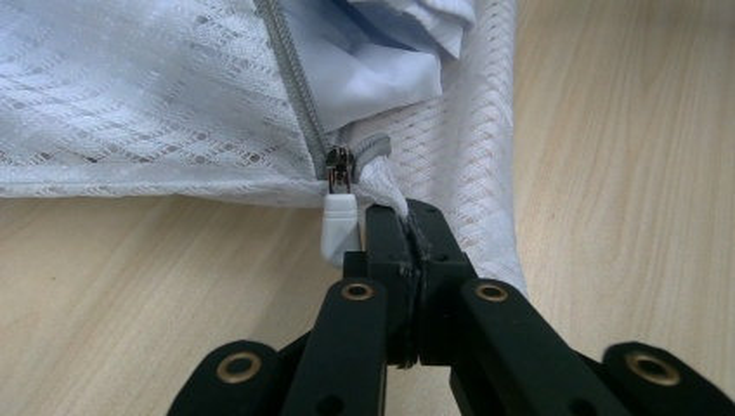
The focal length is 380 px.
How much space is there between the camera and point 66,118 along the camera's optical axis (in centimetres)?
8.8

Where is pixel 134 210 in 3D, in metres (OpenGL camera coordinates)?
(-0.083, -0.001, -0.133)

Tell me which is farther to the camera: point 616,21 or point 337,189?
point 616,21

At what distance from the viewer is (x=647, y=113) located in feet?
0.590

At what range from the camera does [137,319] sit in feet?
0.390

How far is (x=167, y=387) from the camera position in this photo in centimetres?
11.2

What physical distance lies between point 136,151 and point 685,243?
19.7cm

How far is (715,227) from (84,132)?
22.5 centimetres

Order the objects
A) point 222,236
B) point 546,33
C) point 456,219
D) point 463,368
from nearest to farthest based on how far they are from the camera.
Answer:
point 463,368, point 456,219, point 222,236, point 546,33

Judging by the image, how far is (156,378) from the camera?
0.113m

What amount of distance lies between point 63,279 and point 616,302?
0.193m

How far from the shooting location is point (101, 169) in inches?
3.51

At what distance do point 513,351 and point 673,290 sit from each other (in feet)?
0.430

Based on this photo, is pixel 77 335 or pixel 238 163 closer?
pixel 238 163

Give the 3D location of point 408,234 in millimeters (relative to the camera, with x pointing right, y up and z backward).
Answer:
(10, -6, -89)

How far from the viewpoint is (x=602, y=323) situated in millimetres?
135

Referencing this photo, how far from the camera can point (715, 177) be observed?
0.551 ft
